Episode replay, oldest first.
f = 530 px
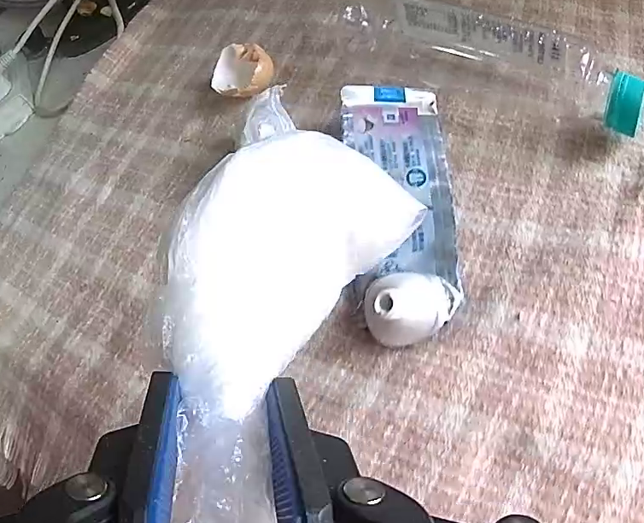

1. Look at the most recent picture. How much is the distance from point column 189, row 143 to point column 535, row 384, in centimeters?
The real-world distance between point column 189, row 143 and point column 535, row 384 is approximately 26.0 centimeters.
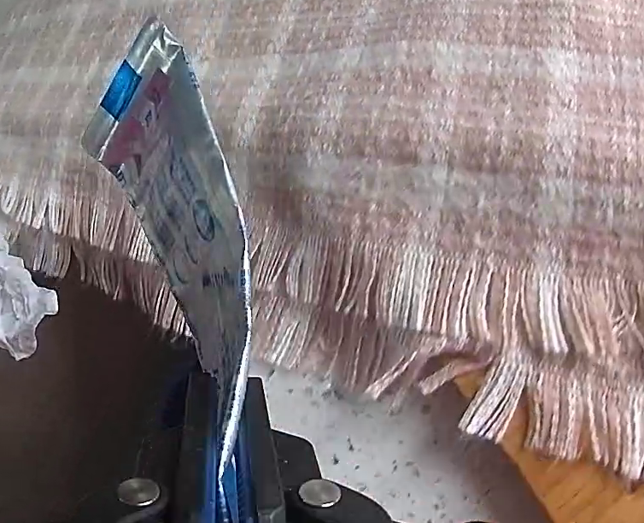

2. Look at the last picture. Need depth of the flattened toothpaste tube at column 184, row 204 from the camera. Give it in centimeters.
The estimated depth of the flattened toothpaste tube at column 184, row 204 from the camera is 10.4 centimeters.
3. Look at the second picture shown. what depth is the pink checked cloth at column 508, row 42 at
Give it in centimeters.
Relative to the camera, the pink checked cloth at column 508, row 42 sits at a depth of 15.9 centimeters.
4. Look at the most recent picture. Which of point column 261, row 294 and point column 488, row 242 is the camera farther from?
When point column 261, row 294 and point column 488, row 242 are compared by camera distance, the farther is point column 261, row 294.
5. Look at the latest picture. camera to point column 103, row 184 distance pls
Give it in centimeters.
Seen from the camera, point column 103, row 184 lies at a depth of 22.8 centimeters.
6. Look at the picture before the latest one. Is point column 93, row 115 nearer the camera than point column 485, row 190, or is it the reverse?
Looking at point column 93, row 115 and point column 485, row 190, the camera sits closer to point column 485, row 190.
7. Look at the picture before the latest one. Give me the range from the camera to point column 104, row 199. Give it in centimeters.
Point column 104, row 199 lies at roughly 34.0 centimeters from the camera.
